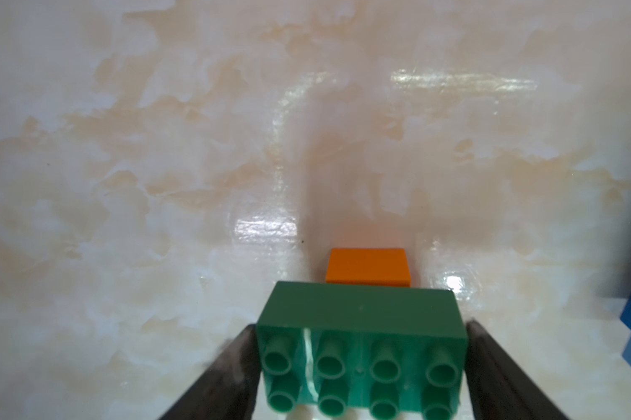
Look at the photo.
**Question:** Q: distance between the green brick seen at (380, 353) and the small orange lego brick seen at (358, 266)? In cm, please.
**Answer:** About 3.5 cm

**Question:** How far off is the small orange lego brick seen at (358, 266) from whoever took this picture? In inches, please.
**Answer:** About 4.4 in

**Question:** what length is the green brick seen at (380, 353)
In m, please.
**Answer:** About 0.062 m

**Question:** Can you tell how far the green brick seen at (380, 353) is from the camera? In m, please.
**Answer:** About 0.080 m

